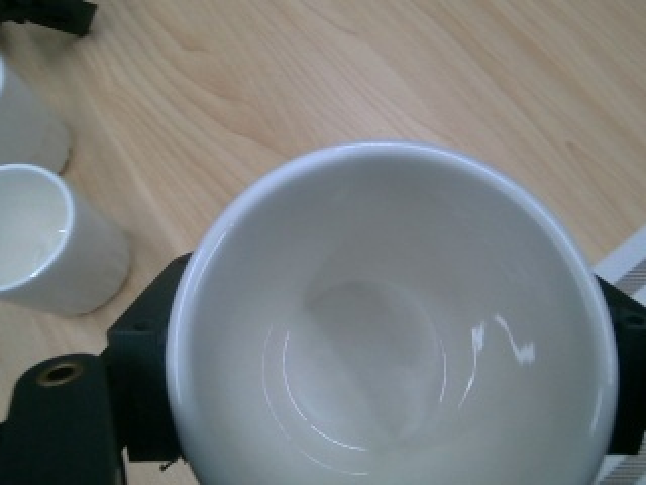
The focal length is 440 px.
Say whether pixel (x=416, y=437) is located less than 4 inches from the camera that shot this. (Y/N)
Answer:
Y
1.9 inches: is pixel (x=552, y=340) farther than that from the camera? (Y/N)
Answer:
Y
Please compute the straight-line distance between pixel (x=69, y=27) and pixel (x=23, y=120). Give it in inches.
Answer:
Roughly 4.1 inches
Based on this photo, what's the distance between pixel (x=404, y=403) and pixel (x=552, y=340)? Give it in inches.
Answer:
Roughly 1.3 inches
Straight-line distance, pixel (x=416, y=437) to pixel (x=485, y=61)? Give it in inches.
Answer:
Roughly 11.6 inches
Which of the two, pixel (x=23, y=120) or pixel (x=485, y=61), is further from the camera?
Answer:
Pixel (x=485, y=61)
